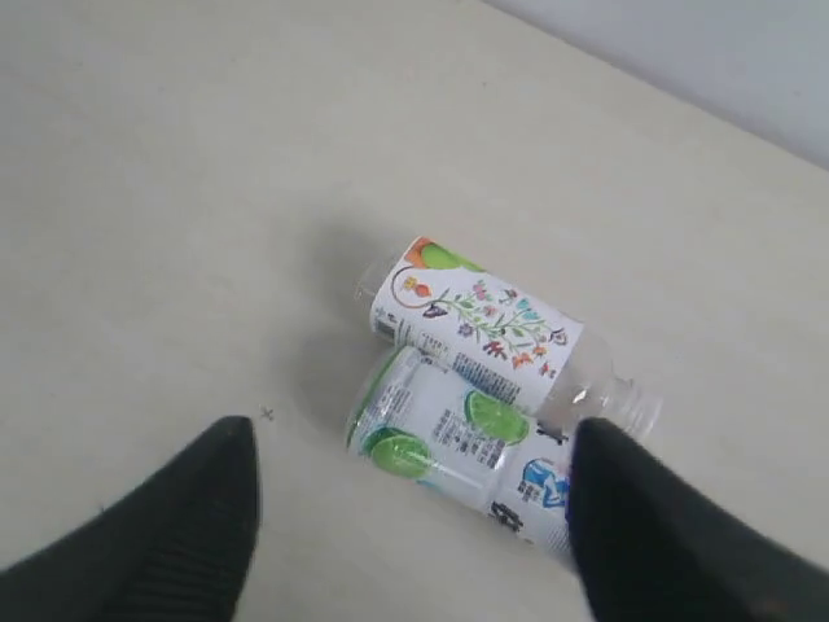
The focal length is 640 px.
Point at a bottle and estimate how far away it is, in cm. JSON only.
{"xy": [527, 355], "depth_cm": 35.1}
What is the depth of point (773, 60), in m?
0.44
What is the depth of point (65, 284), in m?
0.43
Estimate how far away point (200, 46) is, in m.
0.52
